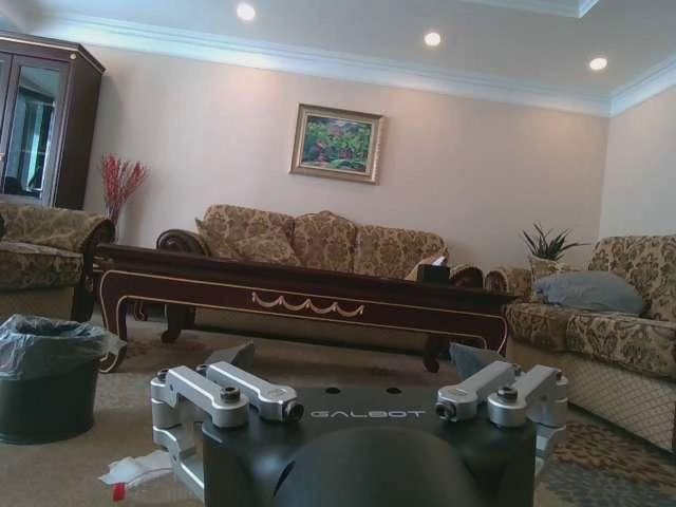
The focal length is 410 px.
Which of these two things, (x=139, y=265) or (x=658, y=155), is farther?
(x=658, y=155)

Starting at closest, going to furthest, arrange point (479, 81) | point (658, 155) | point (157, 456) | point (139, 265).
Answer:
point (157, 456), point (139, 265), point (658, 155), point (479, 81)

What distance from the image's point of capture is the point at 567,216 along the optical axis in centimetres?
389.9

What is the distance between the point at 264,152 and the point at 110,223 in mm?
1726

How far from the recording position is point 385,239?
349.6cm

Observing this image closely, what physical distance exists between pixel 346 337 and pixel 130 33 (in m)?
3.378

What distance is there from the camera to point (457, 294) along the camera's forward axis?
65.38 inches

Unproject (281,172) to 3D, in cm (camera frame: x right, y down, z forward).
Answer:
(-47.1, -76.9, 378.7)

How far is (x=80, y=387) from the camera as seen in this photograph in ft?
3.548

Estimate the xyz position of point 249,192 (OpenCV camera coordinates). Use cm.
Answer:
(-75.7, -58.2, 376.7)

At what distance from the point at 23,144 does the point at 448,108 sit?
12.103 feet

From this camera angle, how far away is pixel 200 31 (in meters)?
3.722

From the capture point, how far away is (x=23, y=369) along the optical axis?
99.6cm

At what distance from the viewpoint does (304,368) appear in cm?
212.2

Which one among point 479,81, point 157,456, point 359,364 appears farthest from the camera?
point 479,81

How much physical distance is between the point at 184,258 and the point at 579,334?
170.9 cm

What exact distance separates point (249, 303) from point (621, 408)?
150.9cm

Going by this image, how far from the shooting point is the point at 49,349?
101.4cm

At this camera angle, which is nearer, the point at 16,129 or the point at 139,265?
the point at 139,265

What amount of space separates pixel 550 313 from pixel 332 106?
8.808 feet

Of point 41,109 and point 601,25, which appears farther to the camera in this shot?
point 41,109

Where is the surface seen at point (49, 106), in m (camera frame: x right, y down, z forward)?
(-2.318, -1.231, 3.341)

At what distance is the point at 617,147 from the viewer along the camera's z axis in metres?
3.820
